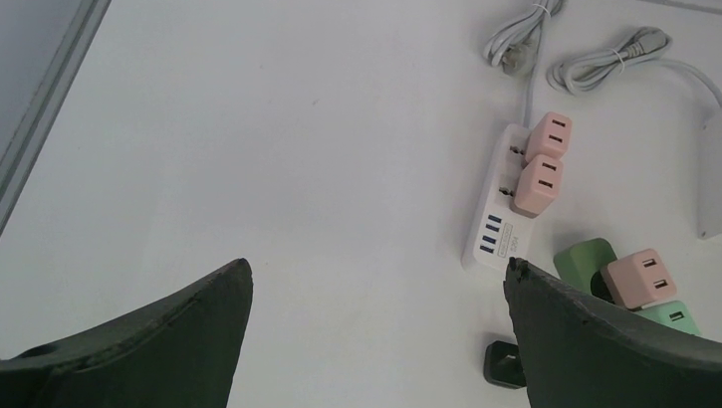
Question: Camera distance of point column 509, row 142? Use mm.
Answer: Point column 509, row 142 is at a depth of 419 mm.

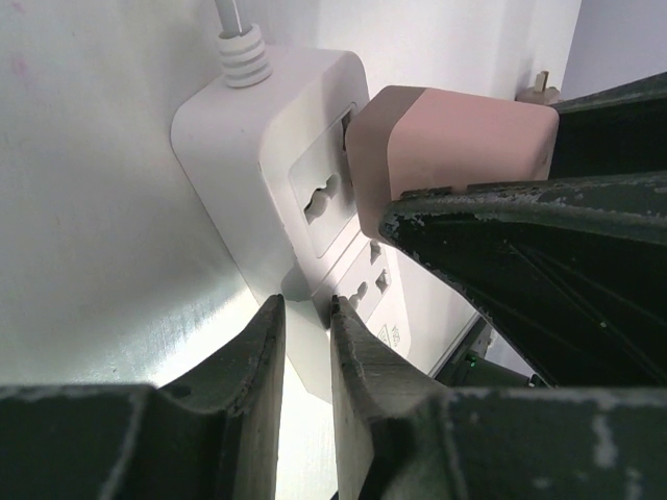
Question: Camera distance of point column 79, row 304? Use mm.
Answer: Point column 79, row 304 is at a depth of 107 mm.

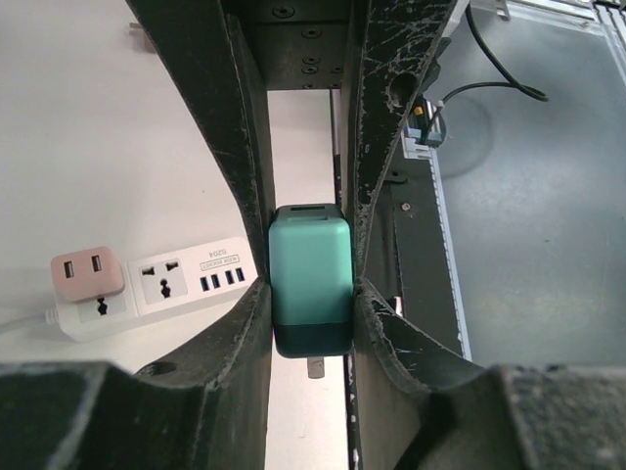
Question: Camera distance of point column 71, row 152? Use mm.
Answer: Point column 71, row 152 is at a depth of 413 mm.

